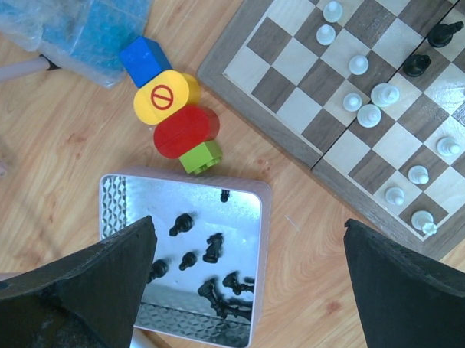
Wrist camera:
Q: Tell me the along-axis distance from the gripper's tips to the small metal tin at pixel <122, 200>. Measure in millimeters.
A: It's 148 millimeters.
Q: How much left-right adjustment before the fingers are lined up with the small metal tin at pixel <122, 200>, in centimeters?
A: Should be 14.9 centimeters left.
